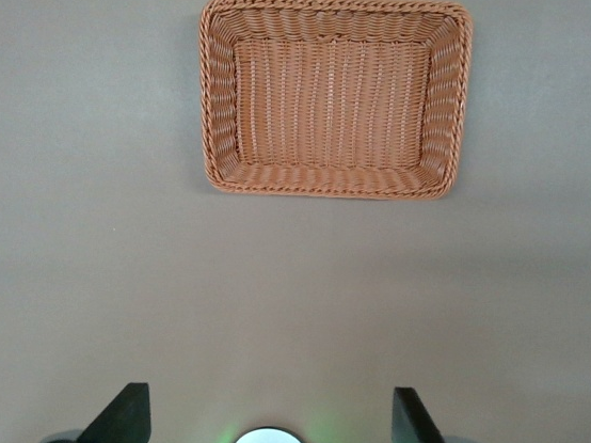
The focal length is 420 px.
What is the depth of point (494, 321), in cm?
68.6
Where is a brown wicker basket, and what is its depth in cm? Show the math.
Position in the image: (333, 96)
Endpoints: (202, 93), (464, 101)
Apparent size = sqrt((464 - 202)^2 + (101 - 93)^2) = 262 px
Actual size ≈ 34.2 cm
Distance = focal length * actual size / apparent size = 420 * 34.2 / 262 = 54.8 cm
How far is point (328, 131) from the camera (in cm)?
60.7
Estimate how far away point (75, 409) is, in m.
0.76
